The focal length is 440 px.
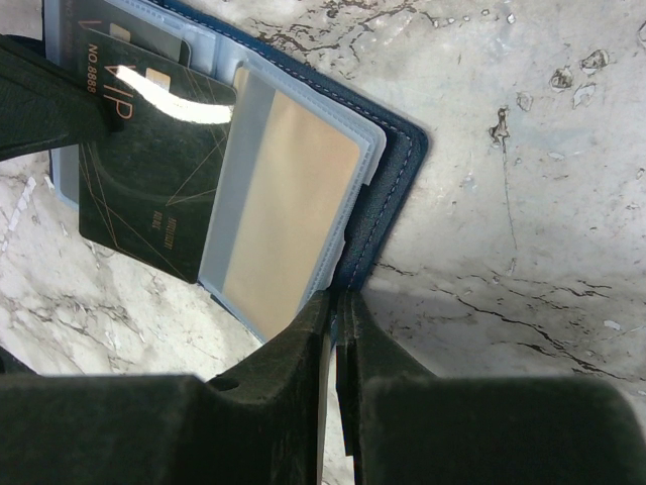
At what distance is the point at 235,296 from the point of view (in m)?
0.170

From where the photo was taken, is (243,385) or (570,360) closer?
(243,385)

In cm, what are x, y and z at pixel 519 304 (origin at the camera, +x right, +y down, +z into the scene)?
(5.5, 1.7, 11.9)

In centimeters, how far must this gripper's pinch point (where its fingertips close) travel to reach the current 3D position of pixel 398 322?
2.2

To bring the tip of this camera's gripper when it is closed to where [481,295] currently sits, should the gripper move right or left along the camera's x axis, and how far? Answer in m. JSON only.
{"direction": "right", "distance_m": 0.041}

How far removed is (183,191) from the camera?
165mm

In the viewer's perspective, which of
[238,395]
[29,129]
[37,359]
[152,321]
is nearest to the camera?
[238,395]

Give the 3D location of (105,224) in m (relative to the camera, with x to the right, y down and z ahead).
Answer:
(-0.089, -0.007, 0.187)

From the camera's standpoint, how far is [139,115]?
15.9cm

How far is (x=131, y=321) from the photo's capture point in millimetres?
244

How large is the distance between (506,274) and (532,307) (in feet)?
0.038

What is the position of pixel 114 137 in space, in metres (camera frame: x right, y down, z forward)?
(-0.076, -0.038, 0.166)

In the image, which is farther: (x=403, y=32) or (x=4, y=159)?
(x=4, y=159)

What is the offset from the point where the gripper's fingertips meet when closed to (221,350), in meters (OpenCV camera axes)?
(-0.052, 0.031, 0.057)

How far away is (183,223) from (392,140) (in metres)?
0.091

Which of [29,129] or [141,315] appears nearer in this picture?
[29,129]

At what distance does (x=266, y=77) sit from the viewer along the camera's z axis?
13.6cm

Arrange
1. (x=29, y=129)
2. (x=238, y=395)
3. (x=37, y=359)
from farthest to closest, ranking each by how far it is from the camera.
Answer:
(x=37, y=359) > (x=29, y=129) > (x=238, y=395)

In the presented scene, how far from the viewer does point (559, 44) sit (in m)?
0.094

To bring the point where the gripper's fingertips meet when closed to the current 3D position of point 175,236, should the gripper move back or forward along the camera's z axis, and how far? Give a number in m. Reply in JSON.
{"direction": "forward", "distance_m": 0.027}

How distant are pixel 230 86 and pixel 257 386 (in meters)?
0.104

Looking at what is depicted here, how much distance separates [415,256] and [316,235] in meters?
0.031

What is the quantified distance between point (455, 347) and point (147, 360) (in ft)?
0.600

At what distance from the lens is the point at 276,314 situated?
0.159 metres

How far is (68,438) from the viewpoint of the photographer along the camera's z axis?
32 millimetres

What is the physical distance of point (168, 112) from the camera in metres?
0.154

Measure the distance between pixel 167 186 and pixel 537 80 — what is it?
0.129 metres
